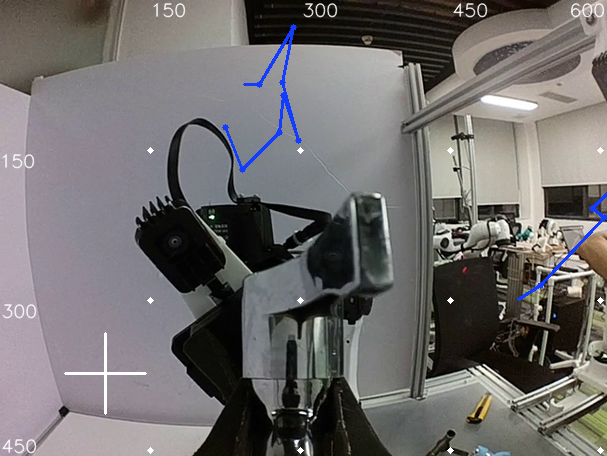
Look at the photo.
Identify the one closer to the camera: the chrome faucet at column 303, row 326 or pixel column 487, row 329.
chrome faucet at column 303, row 326

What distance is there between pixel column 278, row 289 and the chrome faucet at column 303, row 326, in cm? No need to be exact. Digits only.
1

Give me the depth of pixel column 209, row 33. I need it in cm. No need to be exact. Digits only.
122

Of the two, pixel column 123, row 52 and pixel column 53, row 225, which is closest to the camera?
pixel column 53, row 225

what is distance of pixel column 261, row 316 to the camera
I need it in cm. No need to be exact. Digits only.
8

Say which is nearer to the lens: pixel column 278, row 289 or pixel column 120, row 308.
pixel column 278, row 289

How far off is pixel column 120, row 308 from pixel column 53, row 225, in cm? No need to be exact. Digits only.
29

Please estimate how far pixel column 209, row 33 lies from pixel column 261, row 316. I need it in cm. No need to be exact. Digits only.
147

